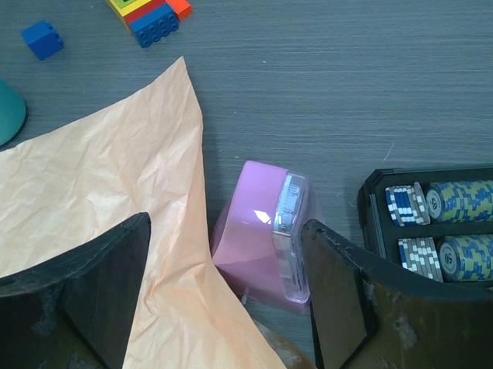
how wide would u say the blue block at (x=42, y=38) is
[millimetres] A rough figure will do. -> Approx. 44 millimetres.
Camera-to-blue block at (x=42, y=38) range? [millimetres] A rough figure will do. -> Approx. 483 millimetres.
